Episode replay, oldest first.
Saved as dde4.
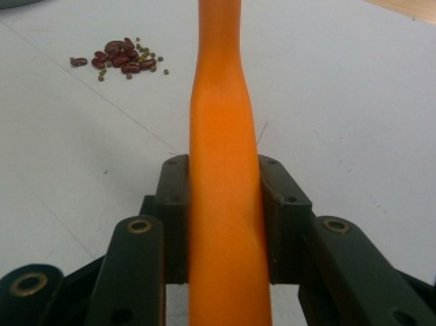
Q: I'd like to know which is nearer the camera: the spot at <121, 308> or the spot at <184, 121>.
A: The spot at <121, 308>
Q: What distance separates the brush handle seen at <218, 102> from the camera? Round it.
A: 11 cm
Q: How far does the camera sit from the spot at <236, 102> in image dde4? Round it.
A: 11 cm
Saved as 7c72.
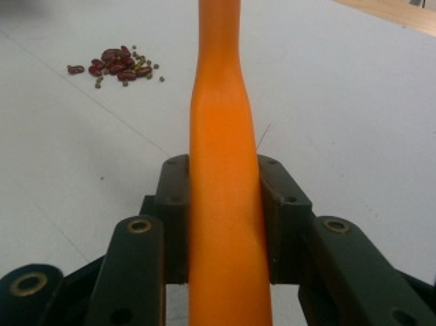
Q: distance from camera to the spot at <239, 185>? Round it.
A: 9 cm
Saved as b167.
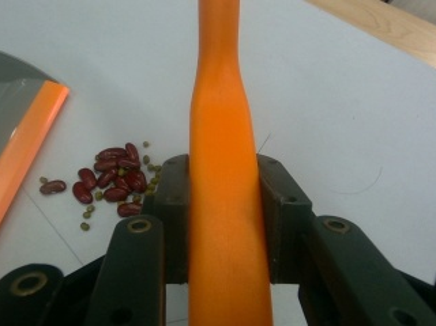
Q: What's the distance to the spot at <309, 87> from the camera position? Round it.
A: 24 cm
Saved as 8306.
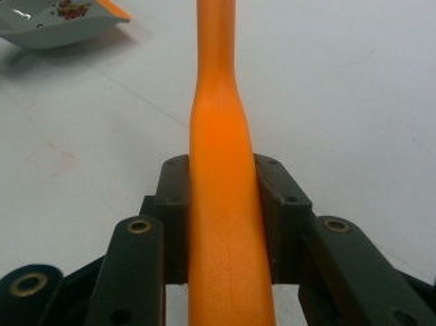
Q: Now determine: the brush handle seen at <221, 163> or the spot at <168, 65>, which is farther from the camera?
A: The spot at <168, 65>
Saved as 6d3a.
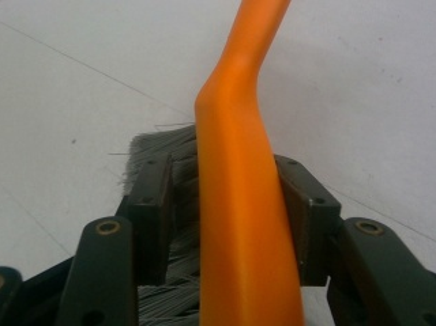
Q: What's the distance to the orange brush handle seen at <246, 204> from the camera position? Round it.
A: 8 cm
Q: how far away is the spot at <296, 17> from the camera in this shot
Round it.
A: 19 cm
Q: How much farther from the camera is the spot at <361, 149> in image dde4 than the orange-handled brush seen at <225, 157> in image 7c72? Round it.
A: 14 cm
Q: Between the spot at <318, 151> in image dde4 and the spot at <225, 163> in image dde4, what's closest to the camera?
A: The spot at <225, 163> in image dde4
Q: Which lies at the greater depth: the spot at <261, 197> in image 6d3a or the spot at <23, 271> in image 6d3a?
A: The spot at <23, 271> in image 6d3a
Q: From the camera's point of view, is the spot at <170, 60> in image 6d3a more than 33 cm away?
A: No
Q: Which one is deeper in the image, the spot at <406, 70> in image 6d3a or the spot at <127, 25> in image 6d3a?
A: The spot at <127, 25> in image 6d3a
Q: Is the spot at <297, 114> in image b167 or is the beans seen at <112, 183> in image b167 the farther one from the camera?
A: The spot at <297, 114> in image b167
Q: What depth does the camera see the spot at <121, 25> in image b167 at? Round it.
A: 26 cm
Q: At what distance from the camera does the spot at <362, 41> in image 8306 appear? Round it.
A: 30 cm
